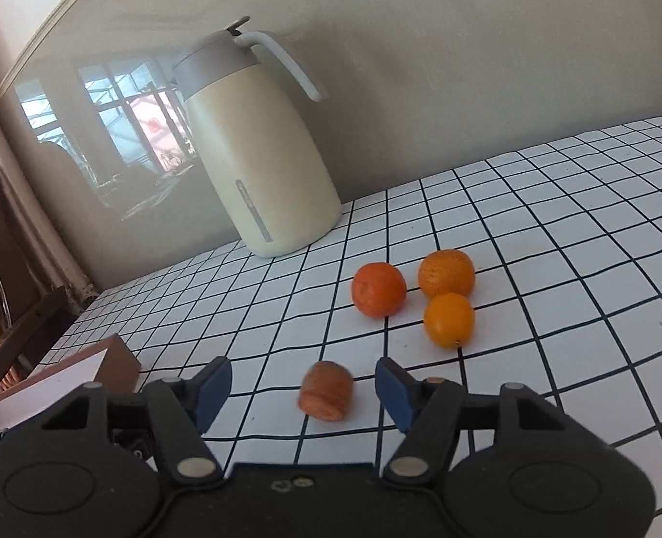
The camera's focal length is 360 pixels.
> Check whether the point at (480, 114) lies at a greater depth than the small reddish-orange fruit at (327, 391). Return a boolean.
true
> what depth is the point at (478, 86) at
15.8 inches
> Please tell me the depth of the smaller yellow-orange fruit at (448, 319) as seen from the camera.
7.5 inches
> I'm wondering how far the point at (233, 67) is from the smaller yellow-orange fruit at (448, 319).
12.8 inches
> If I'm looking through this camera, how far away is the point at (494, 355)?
7.2 inches
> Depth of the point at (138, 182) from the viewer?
21.8 inches
